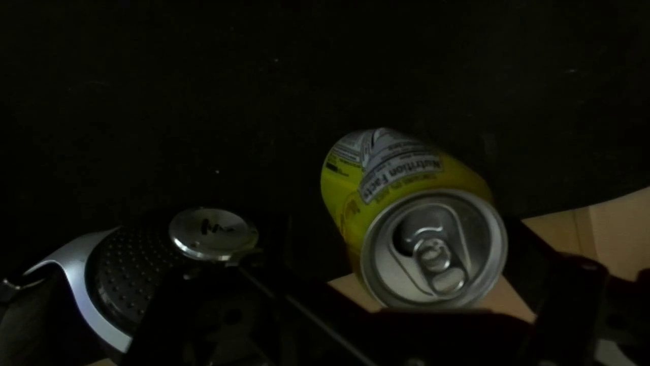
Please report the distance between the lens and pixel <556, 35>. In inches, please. Around 9.4 inches.
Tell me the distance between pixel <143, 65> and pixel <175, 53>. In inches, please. Around 0.8 inches.
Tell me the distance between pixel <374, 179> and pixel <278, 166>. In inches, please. Around 4.1 inches.
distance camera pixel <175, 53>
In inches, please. Around 8.5 inches.
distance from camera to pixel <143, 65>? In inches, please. Around 8.4 inches.
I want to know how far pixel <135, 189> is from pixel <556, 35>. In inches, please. Around 11.2 inches.
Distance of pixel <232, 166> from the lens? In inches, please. Around 9.3 inches.
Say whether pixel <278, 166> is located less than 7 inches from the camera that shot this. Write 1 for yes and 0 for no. 0
